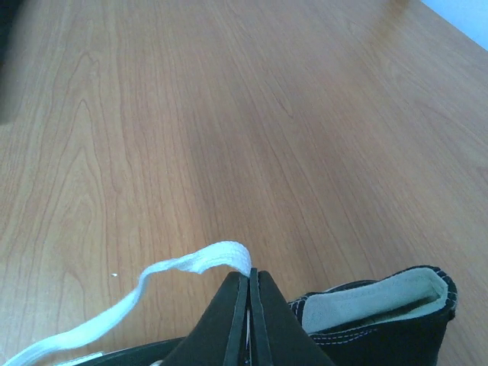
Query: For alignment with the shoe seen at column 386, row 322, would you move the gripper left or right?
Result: Easy: right.
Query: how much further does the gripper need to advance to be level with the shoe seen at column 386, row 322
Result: 3.4 cm ahead.
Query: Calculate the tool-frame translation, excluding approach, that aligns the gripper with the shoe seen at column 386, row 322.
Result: You'd move 7.0 cm right and 5.6 cm down.
